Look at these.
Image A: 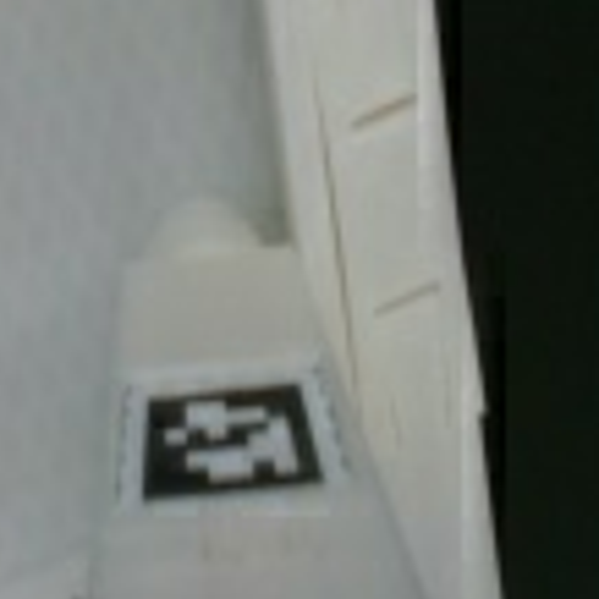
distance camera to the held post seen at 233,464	3.5 inches
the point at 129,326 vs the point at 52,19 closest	the point at 129,326
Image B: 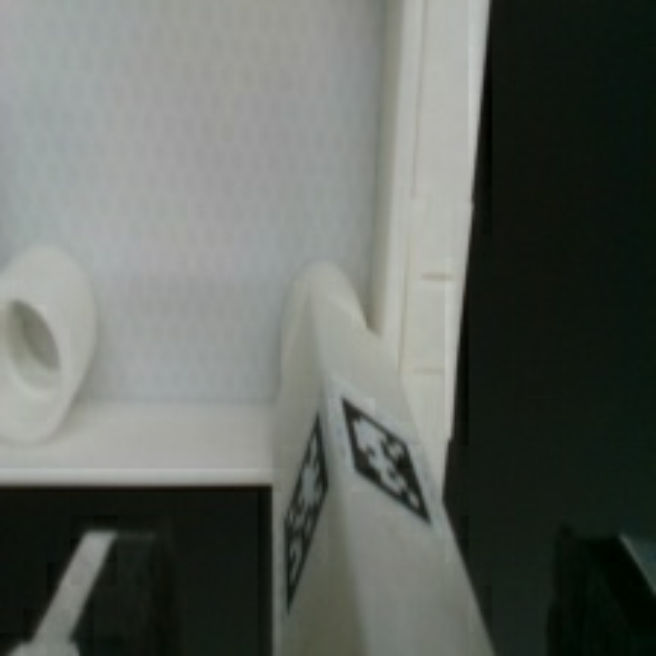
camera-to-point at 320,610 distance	3.5 inches
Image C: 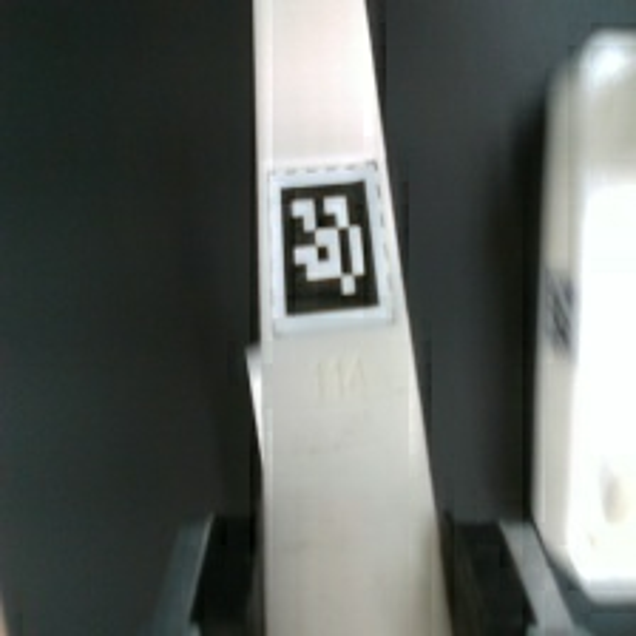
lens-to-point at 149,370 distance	9.0 inches
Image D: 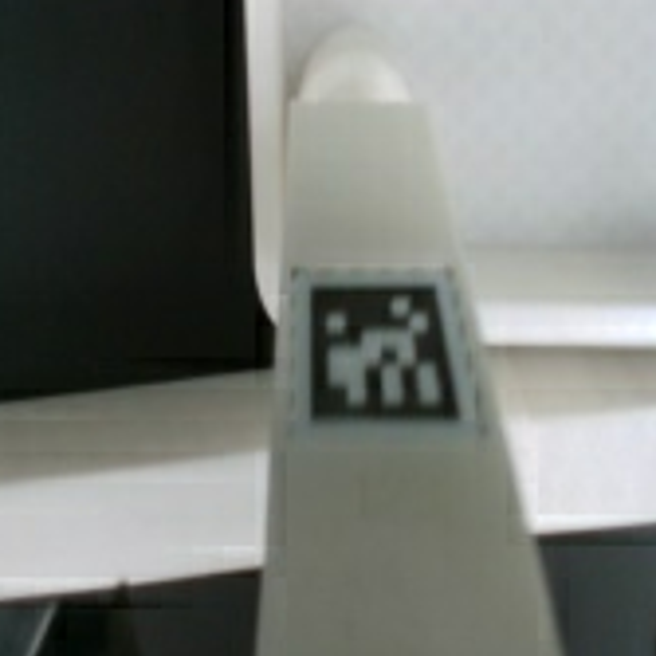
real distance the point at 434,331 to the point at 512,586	1.1 inches
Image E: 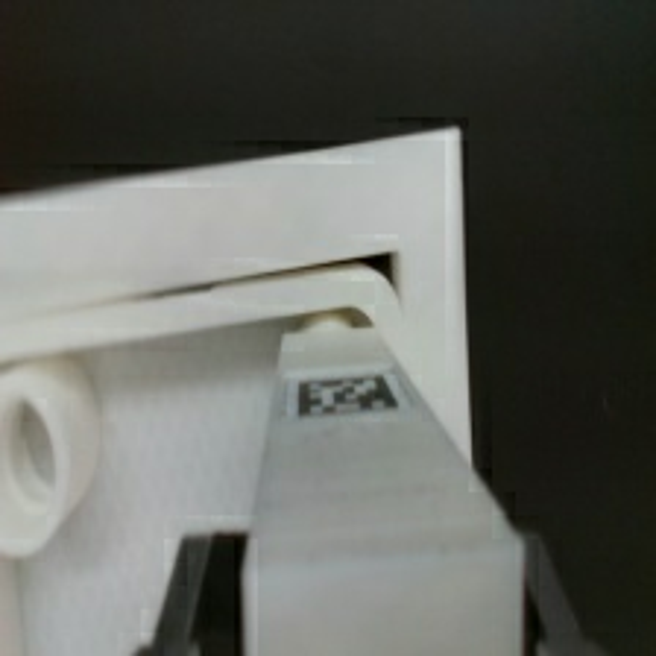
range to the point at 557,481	7.2 inches
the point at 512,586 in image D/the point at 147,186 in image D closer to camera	the point at 512,586 in image D
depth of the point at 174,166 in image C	9.0 inches
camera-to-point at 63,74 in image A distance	6.7 inches
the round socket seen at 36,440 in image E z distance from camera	6.5 inches
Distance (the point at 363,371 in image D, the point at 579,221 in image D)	4.6 inches
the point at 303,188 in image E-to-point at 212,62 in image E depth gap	0.9 inches
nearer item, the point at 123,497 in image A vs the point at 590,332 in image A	the point at 123,497 in image A
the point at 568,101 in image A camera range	7.4 inches
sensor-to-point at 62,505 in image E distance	6.3 inches
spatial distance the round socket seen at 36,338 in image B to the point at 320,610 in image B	5.6 inches
